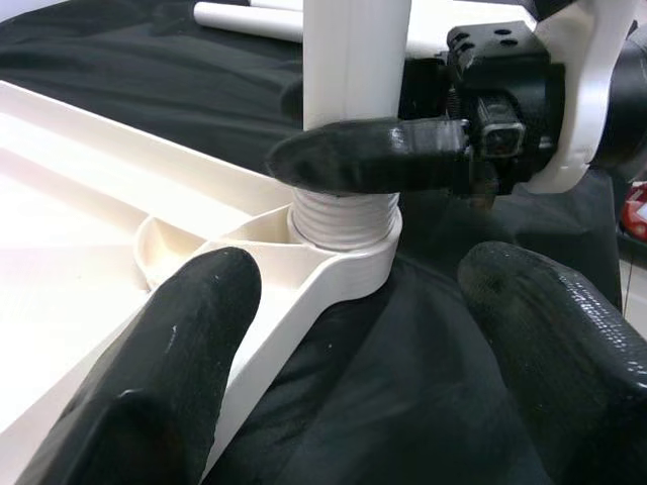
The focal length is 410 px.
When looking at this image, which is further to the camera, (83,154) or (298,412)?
(83,154)

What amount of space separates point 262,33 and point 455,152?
1.383 feet

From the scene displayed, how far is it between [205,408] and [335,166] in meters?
0.087

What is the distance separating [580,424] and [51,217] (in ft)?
0.847

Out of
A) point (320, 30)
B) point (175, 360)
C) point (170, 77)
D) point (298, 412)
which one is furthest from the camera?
point (170, 77)

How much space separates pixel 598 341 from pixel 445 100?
0.341 feet

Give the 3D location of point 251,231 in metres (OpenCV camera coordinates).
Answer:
(-0.038, -0.005, 0.204)

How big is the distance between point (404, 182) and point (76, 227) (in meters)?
0.186

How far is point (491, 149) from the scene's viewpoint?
119 mm

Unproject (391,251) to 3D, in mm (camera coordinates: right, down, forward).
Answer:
(28, 4, 185)

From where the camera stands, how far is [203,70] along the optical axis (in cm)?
39.8

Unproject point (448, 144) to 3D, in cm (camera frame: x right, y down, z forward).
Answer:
(3.5, -2.8, 12.1)

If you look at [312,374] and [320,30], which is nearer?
[320,30]

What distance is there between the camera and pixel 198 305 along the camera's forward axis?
7.1 cm

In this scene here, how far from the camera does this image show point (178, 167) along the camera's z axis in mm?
241

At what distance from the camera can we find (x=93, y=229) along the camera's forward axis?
221 millimetres

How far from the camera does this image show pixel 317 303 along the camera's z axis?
6.91 inches

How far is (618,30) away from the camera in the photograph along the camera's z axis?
0.362ft

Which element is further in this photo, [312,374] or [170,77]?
[170,77]

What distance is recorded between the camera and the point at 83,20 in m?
0.478

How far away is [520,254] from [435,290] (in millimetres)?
122

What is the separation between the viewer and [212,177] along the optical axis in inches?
9.04

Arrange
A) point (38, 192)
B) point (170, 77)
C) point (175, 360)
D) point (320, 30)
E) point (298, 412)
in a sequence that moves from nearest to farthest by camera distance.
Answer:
1. point (175, 360)
2. point (320, 30)
3. point (298, 412)
4. point (38, 192)
5. point (170, 77)
